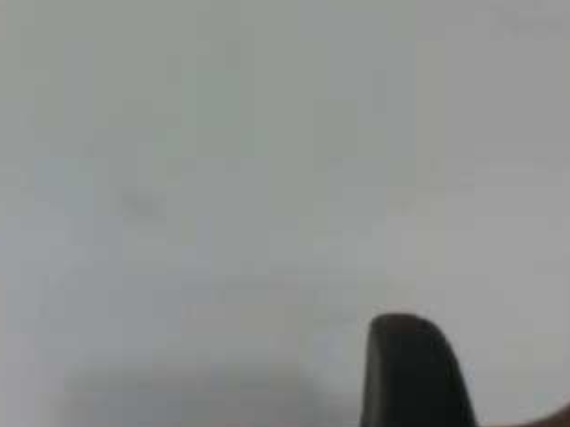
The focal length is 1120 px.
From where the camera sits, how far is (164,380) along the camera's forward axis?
463 millimetres

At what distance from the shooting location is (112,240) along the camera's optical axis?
1.542 feet

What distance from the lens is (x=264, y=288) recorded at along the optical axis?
1.533ft

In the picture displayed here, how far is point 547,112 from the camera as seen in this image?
0.48 metres

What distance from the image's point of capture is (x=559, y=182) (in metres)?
0.47

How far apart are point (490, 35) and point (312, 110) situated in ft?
0.27

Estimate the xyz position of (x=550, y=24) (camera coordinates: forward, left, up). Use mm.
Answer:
(481, -111, 80)

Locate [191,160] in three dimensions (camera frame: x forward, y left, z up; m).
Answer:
(0.475, 0.040, 0.023)

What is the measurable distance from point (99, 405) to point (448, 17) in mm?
219

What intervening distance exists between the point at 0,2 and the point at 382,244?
197 millimetres

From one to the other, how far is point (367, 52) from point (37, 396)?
0.20m

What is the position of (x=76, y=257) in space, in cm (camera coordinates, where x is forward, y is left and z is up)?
(46.9, 8.8, -1.9)

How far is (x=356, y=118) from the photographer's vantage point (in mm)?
476

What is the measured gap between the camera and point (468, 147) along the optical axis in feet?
1.56

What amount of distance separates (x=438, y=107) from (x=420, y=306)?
84 millimetres

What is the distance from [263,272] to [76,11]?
0.14 meters

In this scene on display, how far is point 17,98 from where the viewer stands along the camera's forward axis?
0.48 meters

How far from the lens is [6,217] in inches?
18.57
